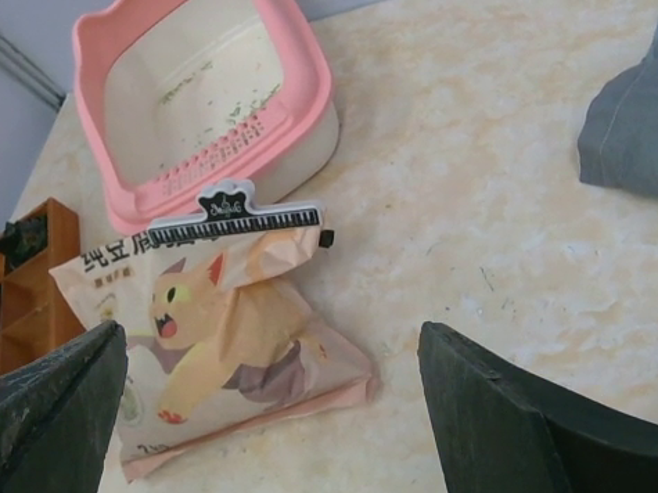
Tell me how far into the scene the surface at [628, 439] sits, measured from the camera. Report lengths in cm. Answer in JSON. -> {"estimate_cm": 7.2}
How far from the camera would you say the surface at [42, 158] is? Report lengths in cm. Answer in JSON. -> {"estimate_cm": 86.4}
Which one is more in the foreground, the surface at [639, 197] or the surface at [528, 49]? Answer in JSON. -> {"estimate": "surface at [639, 197]"}
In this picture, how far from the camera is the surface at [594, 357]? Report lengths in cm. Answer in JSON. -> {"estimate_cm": 38.5}
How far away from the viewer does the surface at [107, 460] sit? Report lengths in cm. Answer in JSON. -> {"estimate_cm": 52.2}
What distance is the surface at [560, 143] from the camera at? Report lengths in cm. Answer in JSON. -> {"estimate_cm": 47.3}
